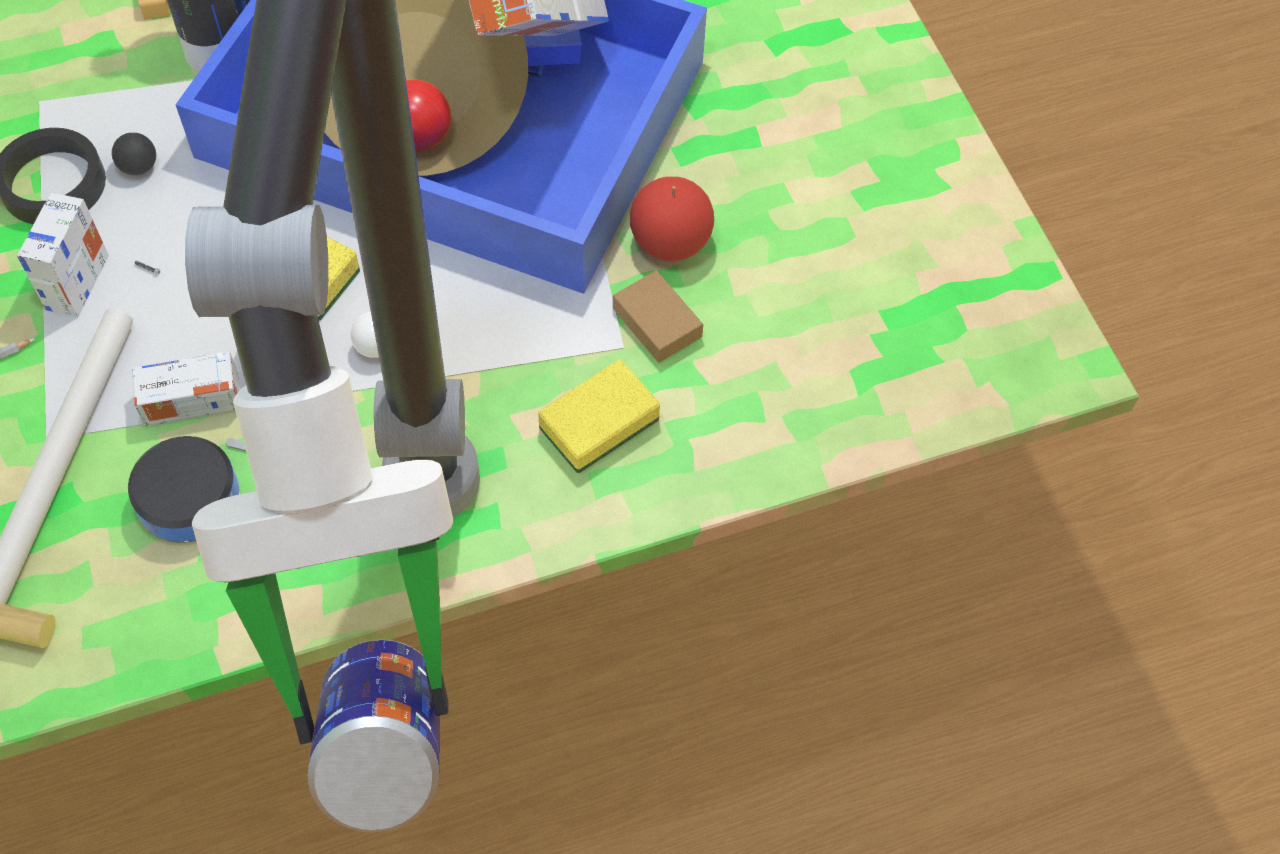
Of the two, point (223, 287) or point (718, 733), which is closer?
point (223, 287)

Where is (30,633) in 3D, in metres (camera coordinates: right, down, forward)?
(-0.474, 0.161, 1.250)

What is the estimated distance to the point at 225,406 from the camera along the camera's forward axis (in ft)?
4.495

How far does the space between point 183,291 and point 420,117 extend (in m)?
0.264

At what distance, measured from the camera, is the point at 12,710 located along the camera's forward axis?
124.5cm

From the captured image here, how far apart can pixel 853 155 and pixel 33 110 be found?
788 millimetres

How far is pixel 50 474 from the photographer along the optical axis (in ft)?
4.331

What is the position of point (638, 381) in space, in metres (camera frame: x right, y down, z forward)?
(-0.001, -0.039, 1.370)

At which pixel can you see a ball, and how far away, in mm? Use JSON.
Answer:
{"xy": [133, 153], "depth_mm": 1472}

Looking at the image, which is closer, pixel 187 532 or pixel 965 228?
pixel 187 532

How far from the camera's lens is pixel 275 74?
0.837 meters

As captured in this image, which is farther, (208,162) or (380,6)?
(208,162)

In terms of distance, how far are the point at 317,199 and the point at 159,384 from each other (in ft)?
0.814

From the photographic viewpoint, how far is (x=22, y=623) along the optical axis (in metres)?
1.251

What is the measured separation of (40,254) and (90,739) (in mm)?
794

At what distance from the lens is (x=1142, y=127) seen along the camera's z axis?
8.000ft

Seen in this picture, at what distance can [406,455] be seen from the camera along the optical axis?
1.250m

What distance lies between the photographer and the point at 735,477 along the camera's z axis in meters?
1.358
